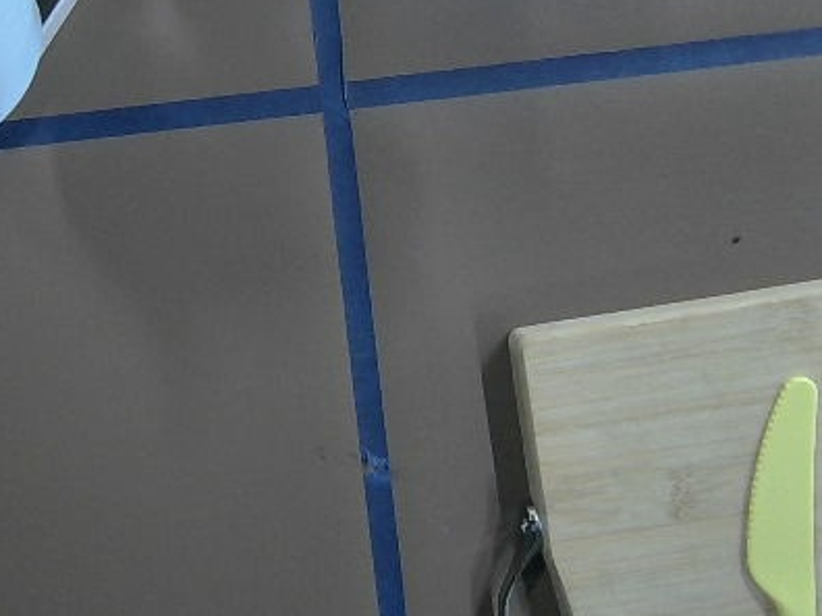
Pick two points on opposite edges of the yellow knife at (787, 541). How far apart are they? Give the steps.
Real size ≈ 2.2 cm
Endpoints: (747, 542), (812, 541)
Apparent size = √((812 - 747)² + (542 - 541)²) = 65 px
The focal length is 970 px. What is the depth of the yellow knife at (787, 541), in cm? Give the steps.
Distance = focal length · real size / apparent size = 970 · 2.2 / 65 = 32.8 cm
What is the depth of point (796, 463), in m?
0.335
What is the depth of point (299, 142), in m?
0.344
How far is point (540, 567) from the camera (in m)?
0.349
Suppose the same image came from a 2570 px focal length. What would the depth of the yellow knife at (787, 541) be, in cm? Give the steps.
Distance = focal length · real size / apparent size = 2570 · 2.2 / 65 = 87.0 cm
